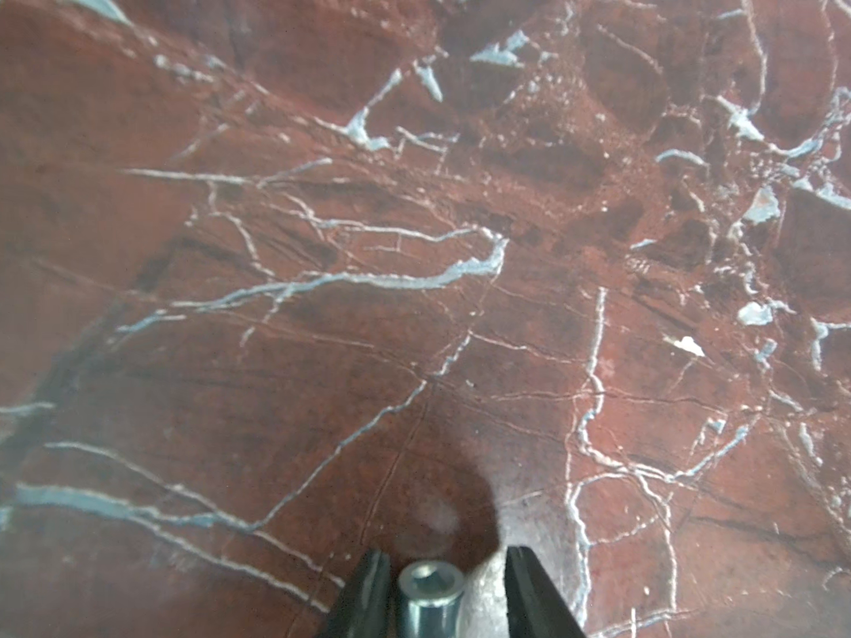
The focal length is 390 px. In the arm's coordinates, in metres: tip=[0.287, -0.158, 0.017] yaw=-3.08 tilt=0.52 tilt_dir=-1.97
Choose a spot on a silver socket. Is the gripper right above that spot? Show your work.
Silver socket: pixel (428, 603)
Spot straight below the gripper: (446, 562)
Gap right in the picture ≈ -0.005 m
Gap up in the picture ≈ -0.004 m
Picture right, in the arm's axes = (cos(yaw), sin(yaw)) = (cos(-3.08), sin(-3.08)) = (-0.998, -0.062)
Picture up, in the arm's axes = (-sin(yaw), cos(yaw)) = (0.062, -0.998)
Move = gap right × picture right + gap up × picture up = -0.005 × (-0.998, -0.062) + (-0.004) × (0.062, -0.998) = (0.005, 0.004) m
Target = tip + move = (0.287, -0.158) + (0.005, 0.004) = (0.292, -0.154) m
Length of the move = √(0.005² + 0.004²) = 0.006 m
Lined up (within 0.02 m)? 0.006 < 0.02, so yes
